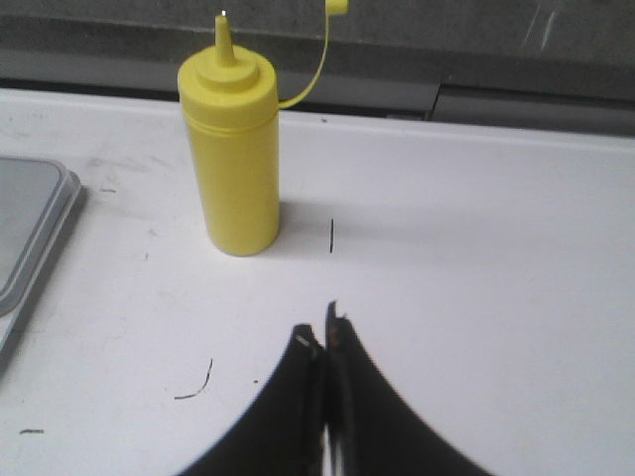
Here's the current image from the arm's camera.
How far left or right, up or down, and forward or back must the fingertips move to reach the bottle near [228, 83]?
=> Left 54 millimeters, up 49 millimeters and forward 194 millimeters.
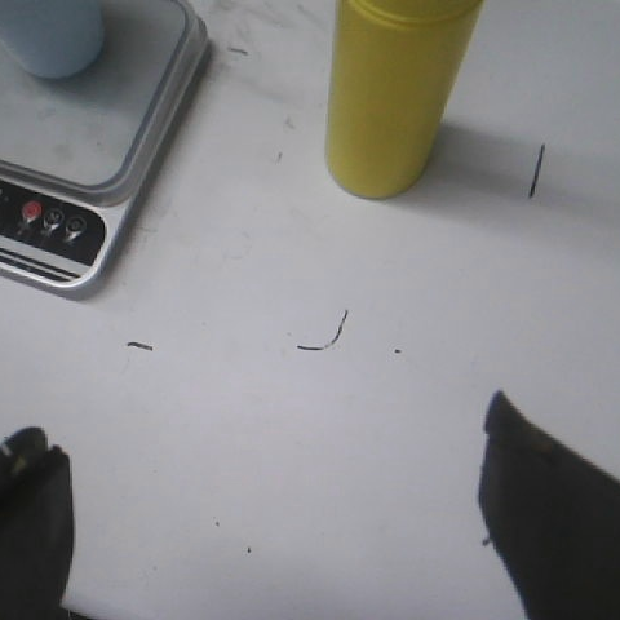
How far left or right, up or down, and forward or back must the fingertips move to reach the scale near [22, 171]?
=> Left 142 millimeters, up 8 millimeters and forward 273 millimeters.
